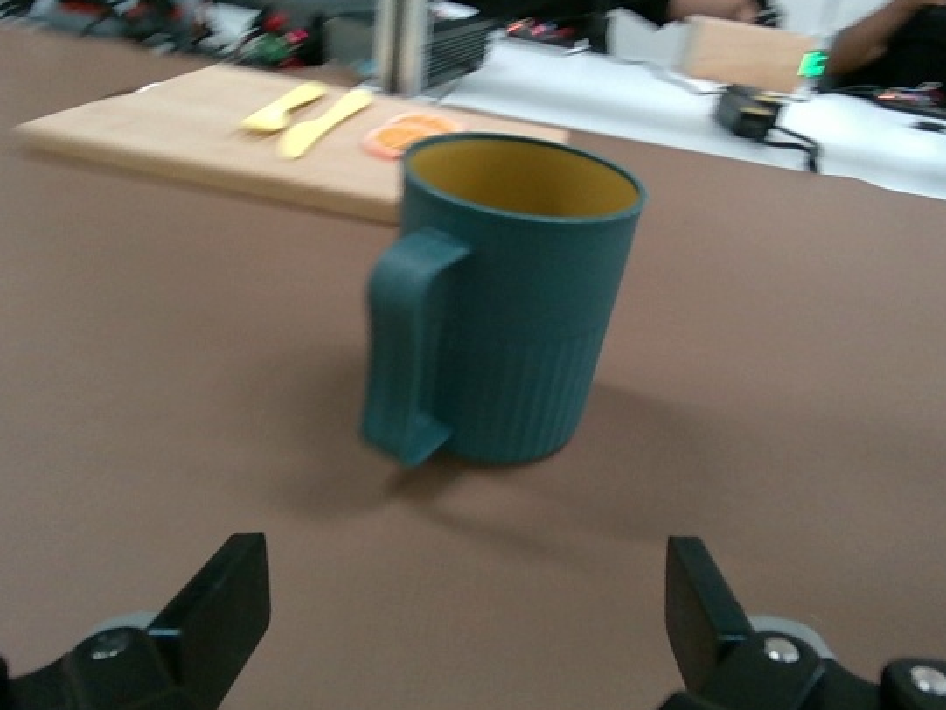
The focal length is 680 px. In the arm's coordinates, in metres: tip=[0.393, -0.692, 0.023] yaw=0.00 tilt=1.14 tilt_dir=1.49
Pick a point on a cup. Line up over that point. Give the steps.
Cup: at (493, 289)
Going straight down, the gripper lands at: (451, 651)
Error right in the image ≈ -0.001 m
Error up in the image ≈ 0.069 m
Image right, in the arm's axes = (cos(yaw), sin(yaw)) = (cos(0.00), sin(0.00)) = (1.000, 0.000)
Image up, in the arm's axes = (-sin(yaw), cos(yaw)) = (0.000, 1.000)
Move = error right * image right + error up * image up = -0.001 * (1.000, 0.000) + 0.069 * (0.000, 1.000) = (-0.001, 0.069) m
Target = tip + move = (0.393, -0.692) + (-0.001, 0.069) = (0.392, -0.623) m
Length of the move = sqrt((-0.001)^2 + 0.069^2) = 0.069 m
Lined up before moving (within 0.02 m)? 0.069 >= 0.02, so no
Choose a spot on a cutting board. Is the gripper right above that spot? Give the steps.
Cutting board: at (175, 128)
Going straight down, the gripper lands at: (451, 651)
Error right in the image ≈ -0.212 m
Error up in the image ≈ 0.345 m
Image right, in the arm's axes = (cos(yaw), sin(yaw)) = (cos(0.00), sin(0.00)) = (1.000, 0.000)
Image up, in the arm's axes = (-sin(yaw), cos(yaw)) = (0.000, 1.000)
Move = error right * image right + error up * image up = -0.212 * (1.000, 0.000) + 0.345 * (0.000, 1.000) = (-0.212, 0.345) m
Target = tip + move = (0.393, -0.692) + (-0.212, 0.345) = (0.181, -0.347) m
Length of the move = sqrt((-0.212)^2 + 0.345^2) = 0.405 m
Lined up (within 0.02 m)? 0.405 >= 0.02, so no
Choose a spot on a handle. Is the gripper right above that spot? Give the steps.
Handle: at (404, 289)
Going straight down, the gripper lands at: (451, 651)
Error right in the image ≈ -0.026 m
Error up in the image ≈ 0.055 m
Image right, in the arm's axes = (cos(yaw), sin(yaw)) = (cos(0.00), sin(0.00)) = (1.000, 0.000)
Image up, in the arm's axes = (-sin(yaw), cos(yaw)) = (0.000, 1.000)
Move = error right * image right + error up * image up = -0.026 * (1.000, 0.000) + 0.055 * (0.000, 1.000) = (-0.026, 0.055) m
Target = tip + move = (0.393, -0.692) + (-0.026, 0.055) = (0.367, -0.637) m
Length of the move = sqrt((-0.026)^2 + 0.055^2) = 0.061 m
Lined up (within 0.02 m)? 0.061 >= 0.02, so no
